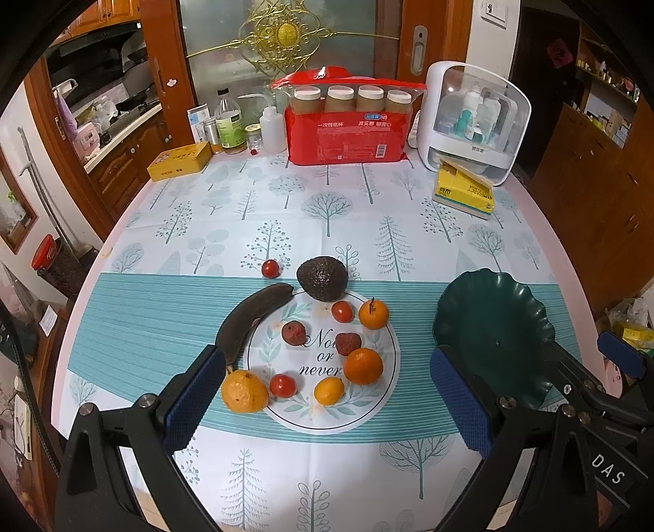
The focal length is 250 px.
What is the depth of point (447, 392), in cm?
8.9
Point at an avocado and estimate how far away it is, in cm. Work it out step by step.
Location: (321, 276)
Edge pixels: (297, 279), (347, 279)
Apparent span = 347 - 297 = 50 px
True span: about 6.5 cm
Depth = focal length * true span / apparent span = 250 * 6.5 / 50 = 32.5 cm
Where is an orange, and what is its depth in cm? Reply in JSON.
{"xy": [362, 366], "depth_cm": 26.4}
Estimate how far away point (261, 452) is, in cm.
23.7
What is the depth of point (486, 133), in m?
0.429
